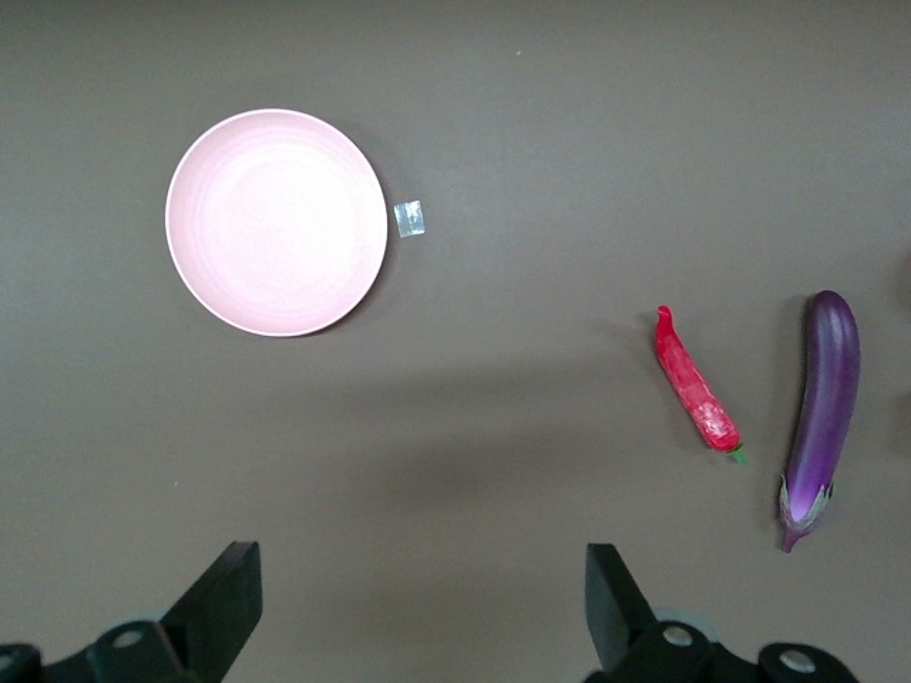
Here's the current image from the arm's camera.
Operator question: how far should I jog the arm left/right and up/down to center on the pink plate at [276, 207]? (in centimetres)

15.8 centimeters left; 16.1 centimeters up

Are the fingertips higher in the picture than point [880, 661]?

Yep

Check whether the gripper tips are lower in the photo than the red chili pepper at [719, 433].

Yep

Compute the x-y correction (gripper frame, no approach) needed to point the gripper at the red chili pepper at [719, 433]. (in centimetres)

24.9 centimeters right; 4.7 centimeters down

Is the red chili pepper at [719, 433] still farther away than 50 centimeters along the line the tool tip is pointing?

Nope

